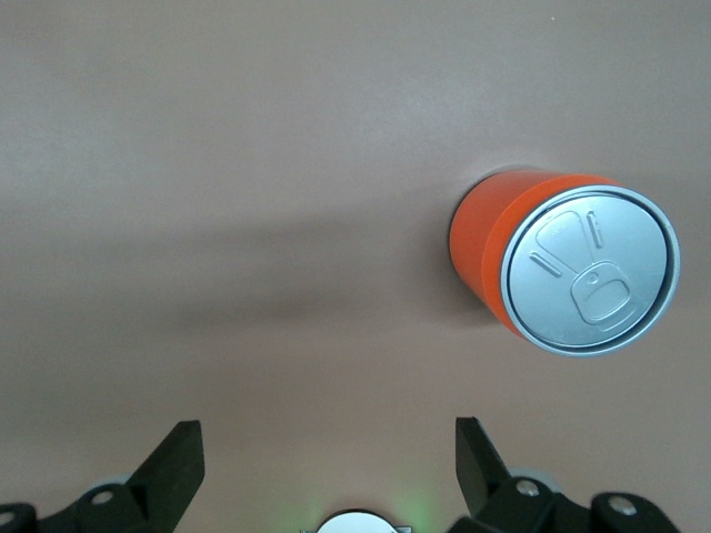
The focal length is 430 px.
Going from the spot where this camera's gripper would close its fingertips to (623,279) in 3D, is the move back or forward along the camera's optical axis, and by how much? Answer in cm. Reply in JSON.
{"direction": "forward", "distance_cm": 23.2}

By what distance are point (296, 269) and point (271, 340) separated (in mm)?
117

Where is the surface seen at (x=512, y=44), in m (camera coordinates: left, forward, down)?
(-0.194, 0.537, -0.281)

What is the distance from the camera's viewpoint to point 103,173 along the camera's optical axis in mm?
586

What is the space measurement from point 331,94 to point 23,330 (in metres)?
0.577

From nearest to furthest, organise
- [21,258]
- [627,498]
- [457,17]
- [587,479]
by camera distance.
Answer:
[627,498] → [457,17] → [21,258] → [587,479]

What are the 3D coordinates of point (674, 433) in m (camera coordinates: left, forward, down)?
(-0.494, 0.664, 0.258)

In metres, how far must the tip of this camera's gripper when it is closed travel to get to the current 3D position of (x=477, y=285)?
0.349

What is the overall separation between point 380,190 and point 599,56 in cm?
32.2

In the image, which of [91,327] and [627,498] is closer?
[627,498]

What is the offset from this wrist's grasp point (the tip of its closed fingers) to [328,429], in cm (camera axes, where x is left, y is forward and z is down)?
(3.6, 51.2, 19.4)

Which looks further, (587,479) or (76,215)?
(587,479)

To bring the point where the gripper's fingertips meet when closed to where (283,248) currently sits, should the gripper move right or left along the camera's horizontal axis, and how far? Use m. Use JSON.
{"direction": "left", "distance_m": 0.094}

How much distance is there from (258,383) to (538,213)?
18.70 inches

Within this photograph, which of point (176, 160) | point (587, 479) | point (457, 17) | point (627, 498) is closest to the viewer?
point (627, 498)

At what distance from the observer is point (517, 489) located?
10.4 centimetres

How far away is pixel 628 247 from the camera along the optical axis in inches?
15.33

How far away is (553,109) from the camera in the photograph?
1.818ft

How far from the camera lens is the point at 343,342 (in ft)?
2.098

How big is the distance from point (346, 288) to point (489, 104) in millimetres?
312

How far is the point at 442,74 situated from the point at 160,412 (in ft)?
2.122

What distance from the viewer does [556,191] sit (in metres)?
0.389

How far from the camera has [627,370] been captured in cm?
64.0

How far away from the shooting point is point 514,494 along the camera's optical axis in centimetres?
10.2

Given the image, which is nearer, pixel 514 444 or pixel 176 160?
pixel 176 160

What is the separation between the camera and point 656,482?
0.685 metres

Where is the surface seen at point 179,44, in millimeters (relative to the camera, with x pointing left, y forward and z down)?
(229, 545, -286)
